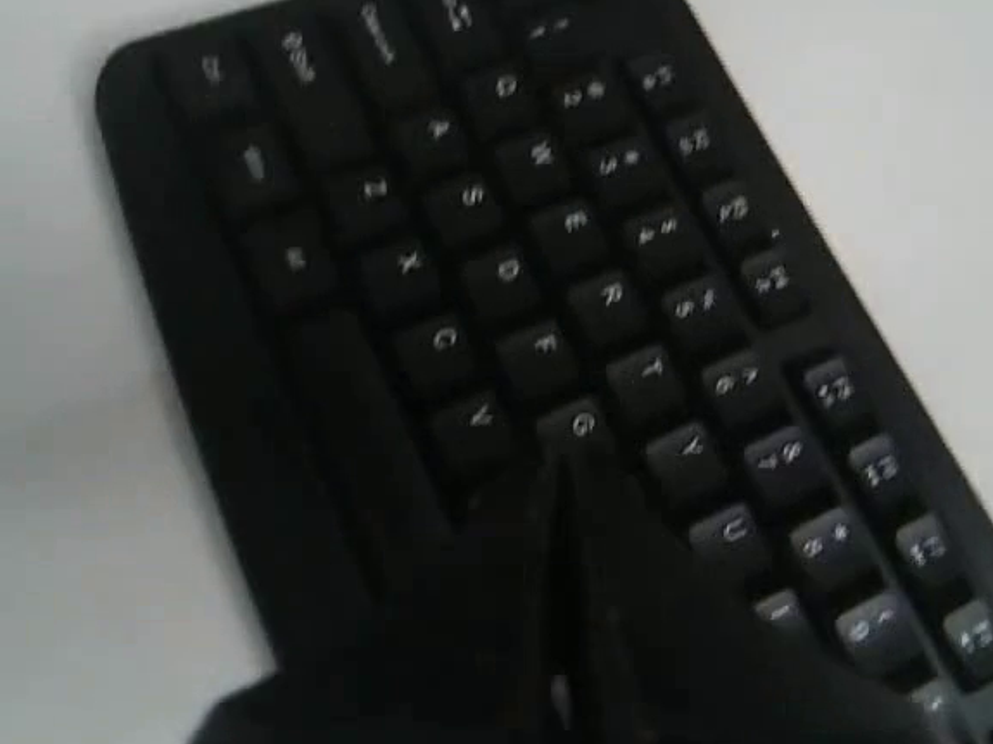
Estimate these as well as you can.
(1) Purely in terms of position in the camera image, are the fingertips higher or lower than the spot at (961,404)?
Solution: Lower
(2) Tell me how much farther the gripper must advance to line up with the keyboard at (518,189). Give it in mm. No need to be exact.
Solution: 86 millimeters
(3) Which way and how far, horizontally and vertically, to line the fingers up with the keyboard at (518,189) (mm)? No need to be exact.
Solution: Left by 7 millimeters / up by 32 millimeters
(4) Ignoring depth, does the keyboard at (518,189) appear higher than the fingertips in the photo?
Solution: Yes
